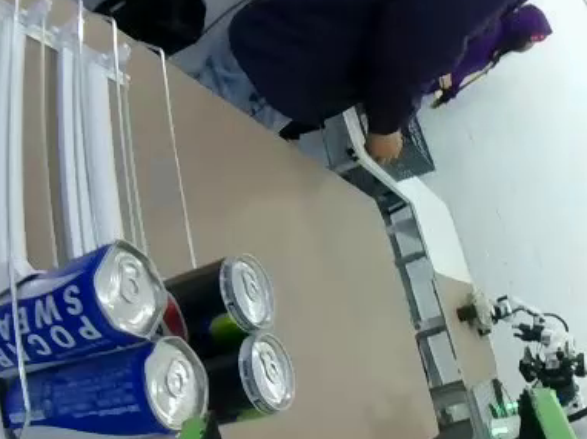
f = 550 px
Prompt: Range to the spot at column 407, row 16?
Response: Estimated at 36.4 inches.

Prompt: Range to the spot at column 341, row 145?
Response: Estimated at 56.0 inches.

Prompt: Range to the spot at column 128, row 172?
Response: Estimated at 21.4 inches.

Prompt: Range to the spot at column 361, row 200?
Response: Estimated at 50.4 inches.

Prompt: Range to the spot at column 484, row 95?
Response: Estimated at 199.0 inches.

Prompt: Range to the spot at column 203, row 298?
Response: Estimated at 14.6 inches.

